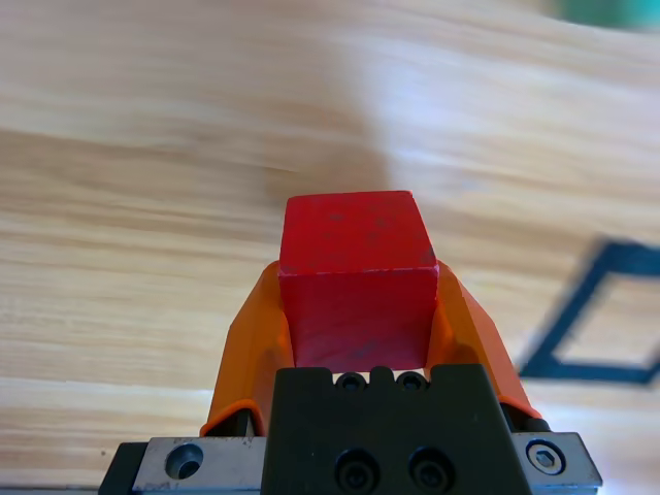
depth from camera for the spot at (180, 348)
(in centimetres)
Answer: 21.0 centimetres
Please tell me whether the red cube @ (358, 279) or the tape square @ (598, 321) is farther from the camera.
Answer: The tape square
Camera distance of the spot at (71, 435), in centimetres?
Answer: 24.5 centimetres
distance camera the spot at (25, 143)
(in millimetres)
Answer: 146 millimetres
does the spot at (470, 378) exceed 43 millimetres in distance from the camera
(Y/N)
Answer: Y
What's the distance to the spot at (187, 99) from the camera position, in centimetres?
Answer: 14.2 centimetres
